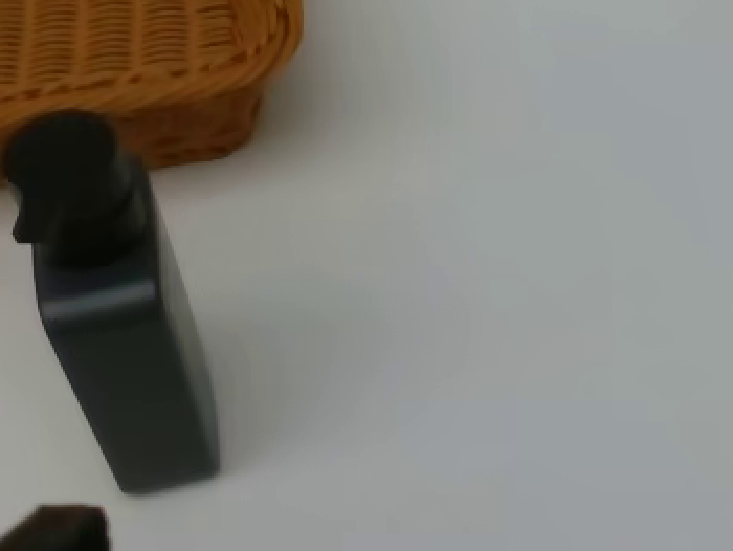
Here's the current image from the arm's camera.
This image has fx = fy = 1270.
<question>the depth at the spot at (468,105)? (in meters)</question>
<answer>0.578 meters.</answer>
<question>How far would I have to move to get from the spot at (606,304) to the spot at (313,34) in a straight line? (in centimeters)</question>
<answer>21.6 centimeters.</answer>
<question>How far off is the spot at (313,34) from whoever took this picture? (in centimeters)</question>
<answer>61.9 centimeters.</answer>
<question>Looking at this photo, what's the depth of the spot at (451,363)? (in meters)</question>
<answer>0.480 meters.</answer>
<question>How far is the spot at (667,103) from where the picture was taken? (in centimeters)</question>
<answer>57.1 centimeters.</answer>
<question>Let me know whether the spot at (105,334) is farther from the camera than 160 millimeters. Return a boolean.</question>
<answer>True</answer>
